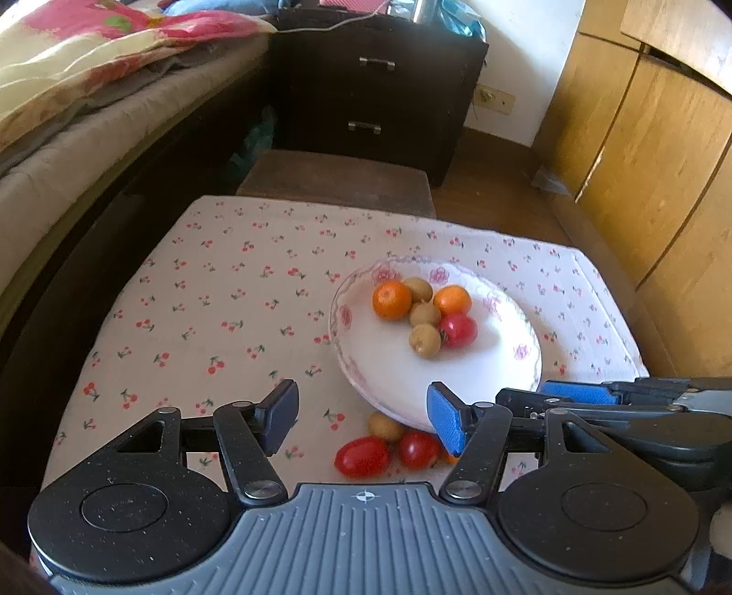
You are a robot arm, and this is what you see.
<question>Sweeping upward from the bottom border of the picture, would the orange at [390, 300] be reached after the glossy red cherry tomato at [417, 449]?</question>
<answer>yes</answer>
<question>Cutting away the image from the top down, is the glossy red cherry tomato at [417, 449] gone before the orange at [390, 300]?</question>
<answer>no</answer>
